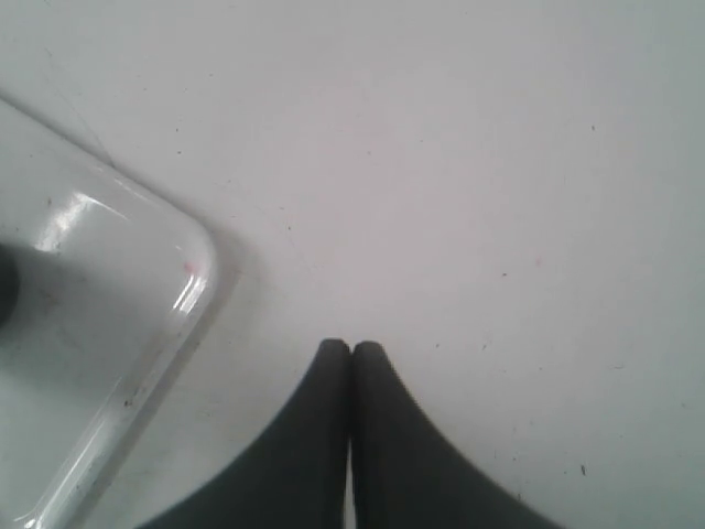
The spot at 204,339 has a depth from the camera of 28.9 cm.
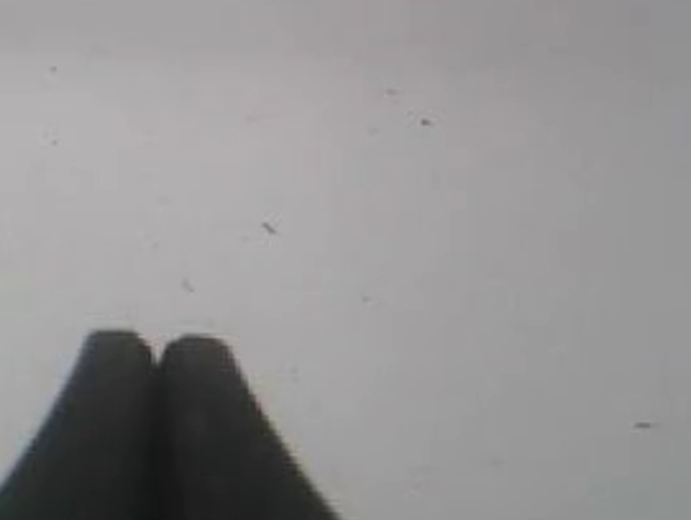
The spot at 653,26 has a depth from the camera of 48.9 cm.
